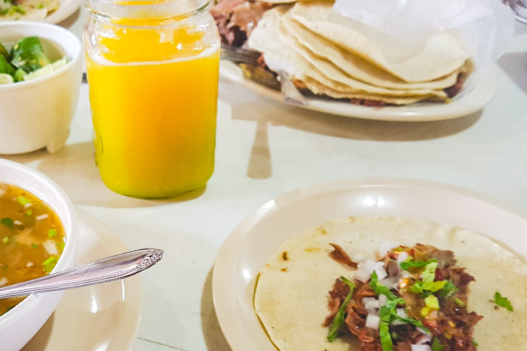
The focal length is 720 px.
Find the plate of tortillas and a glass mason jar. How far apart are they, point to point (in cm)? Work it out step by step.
Plate of tortillas: at (337, 50), depth ≈ 49.1 cm
Glass mason jar: at (151, 72), depth ≈ 37.6 cm
Difference across the image ≈ 13.1 cm
Depth difference = 49.1 − 37.6 = 11.5 cm
Total distance = √(difference across the image² + depth difference²) = √(13.1² + 11.5²) = 17.4 cm
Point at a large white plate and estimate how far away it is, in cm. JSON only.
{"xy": [383, 113], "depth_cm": 46.2}
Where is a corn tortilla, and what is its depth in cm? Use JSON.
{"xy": [494, 335], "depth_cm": 33.7}
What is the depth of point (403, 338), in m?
0.330
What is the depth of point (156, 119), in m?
0.393
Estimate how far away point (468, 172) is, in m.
0.449
